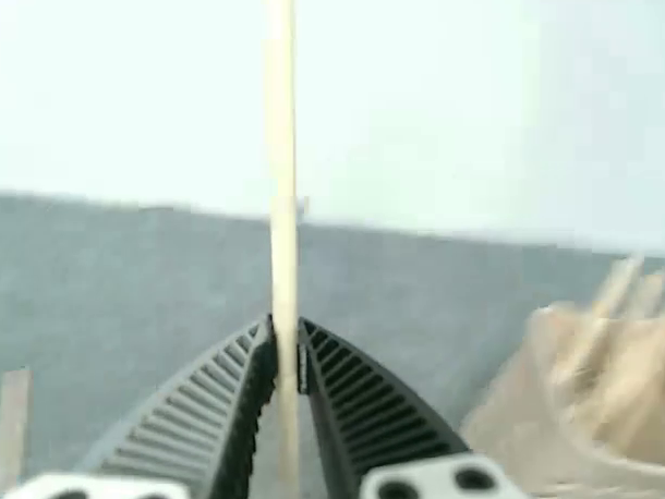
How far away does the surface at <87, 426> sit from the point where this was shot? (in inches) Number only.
12.2
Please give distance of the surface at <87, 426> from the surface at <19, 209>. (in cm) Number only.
22.6
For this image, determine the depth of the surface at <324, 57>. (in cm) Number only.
39.6
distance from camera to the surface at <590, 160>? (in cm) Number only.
47.4
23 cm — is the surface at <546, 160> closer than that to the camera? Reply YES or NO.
NO
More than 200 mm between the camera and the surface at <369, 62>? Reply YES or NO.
YES
